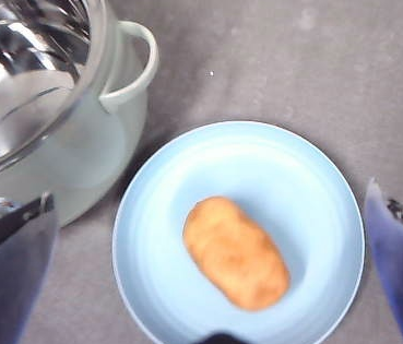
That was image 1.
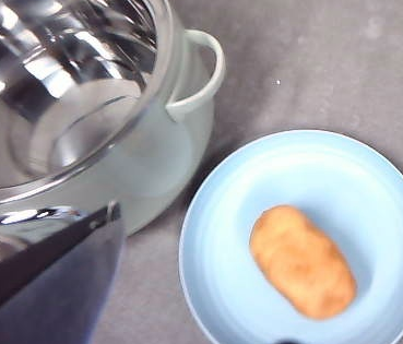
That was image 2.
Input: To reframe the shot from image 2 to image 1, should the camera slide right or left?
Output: right
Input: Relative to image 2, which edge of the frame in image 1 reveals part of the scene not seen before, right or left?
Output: right
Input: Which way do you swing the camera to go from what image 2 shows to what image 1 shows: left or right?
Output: right
